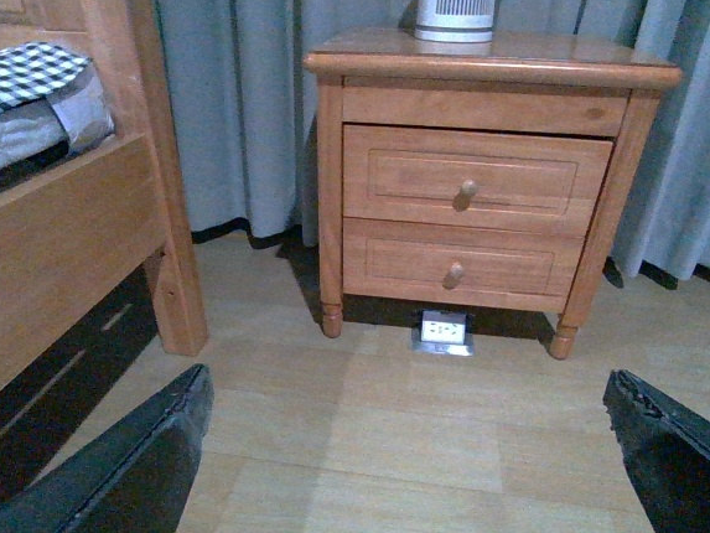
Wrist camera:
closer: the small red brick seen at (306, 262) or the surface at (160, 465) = Not visible.
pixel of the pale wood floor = (376, 449)
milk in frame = No.
